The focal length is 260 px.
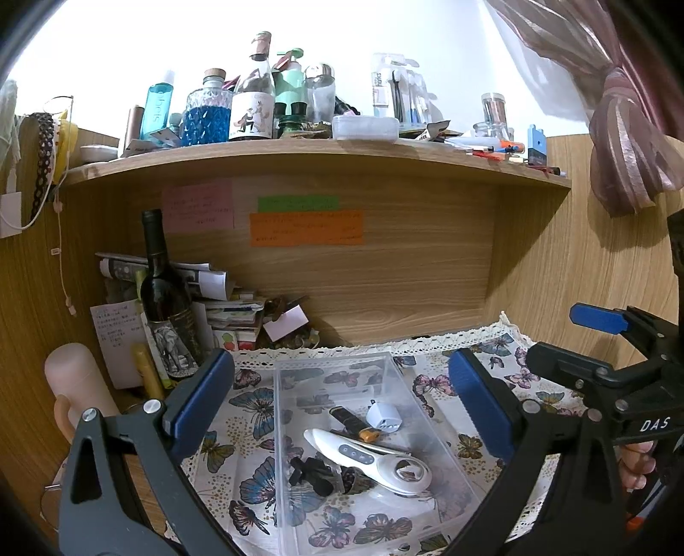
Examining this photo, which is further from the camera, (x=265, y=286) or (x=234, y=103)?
(x=265, y=286)

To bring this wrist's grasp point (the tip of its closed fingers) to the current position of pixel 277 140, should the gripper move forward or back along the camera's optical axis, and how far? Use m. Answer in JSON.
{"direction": "forward", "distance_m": 0.091}

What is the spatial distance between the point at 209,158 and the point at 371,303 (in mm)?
404

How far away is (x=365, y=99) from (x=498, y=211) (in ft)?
1.224

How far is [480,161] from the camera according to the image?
26.1 centimetres

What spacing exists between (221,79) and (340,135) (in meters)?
0.184

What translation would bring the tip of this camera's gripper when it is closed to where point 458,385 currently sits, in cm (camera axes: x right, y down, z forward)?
(4.9, 1.2, -3.4)

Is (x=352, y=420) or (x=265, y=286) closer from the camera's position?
(x=352, y=420)

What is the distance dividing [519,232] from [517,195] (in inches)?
3.10

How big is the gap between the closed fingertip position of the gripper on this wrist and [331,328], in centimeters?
40.2

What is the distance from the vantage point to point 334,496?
20.3 cm

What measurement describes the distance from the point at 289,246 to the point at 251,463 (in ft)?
1.174

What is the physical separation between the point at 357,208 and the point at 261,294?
9.51 inches

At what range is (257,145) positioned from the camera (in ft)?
0.720

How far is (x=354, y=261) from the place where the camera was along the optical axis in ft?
1.634

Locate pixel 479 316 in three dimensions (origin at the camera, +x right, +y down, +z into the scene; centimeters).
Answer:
(34.8, 10.3, 59.2)

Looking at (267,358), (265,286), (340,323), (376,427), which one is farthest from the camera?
(340,323)

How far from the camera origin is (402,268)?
20.49 inches

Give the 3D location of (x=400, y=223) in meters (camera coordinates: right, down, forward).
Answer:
(0.114, -0.102, 0.493)

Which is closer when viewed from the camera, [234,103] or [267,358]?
[234,103]

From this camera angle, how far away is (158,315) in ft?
0.864

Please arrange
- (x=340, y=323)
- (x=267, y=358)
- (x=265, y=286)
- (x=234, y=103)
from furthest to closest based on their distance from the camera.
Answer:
1. (x=340, y=323)
2. (x=265, y=286)
3. (x=267, y=358)
4. (x=234, y=103)

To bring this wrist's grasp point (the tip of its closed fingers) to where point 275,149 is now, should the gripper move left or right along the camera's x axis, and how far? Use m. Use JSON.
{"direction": "left", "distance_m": 0.063}

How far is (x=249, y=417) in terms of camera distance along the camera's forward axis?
0.311m

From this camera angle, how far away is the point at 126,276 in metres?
0.292

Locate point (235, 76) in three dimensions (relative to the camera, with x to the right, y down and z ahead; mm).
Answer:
(-180, -338, 324)

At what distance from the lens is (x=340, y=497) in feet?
0.661
